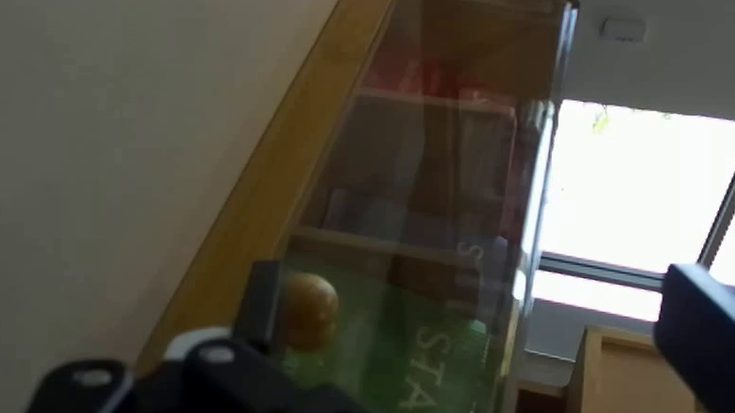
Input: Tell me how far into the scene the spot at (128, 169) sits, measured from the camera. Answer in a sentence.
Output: Looking through the camera, the spot at (128, 169) is about 153 mm away.
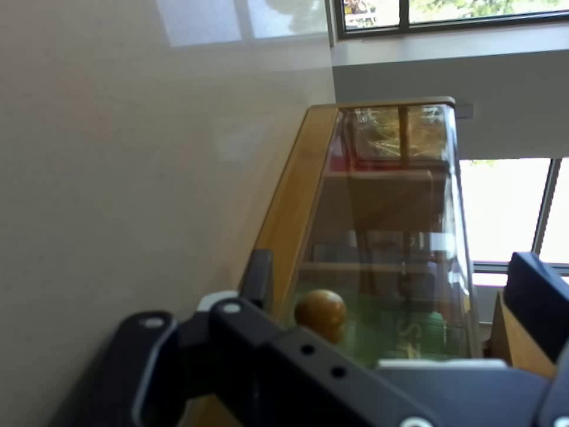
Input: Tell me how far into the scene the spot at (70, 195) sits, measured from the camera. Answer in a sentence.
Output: Looking through the camera, the spot at (70, 195) is about 92 mm away.
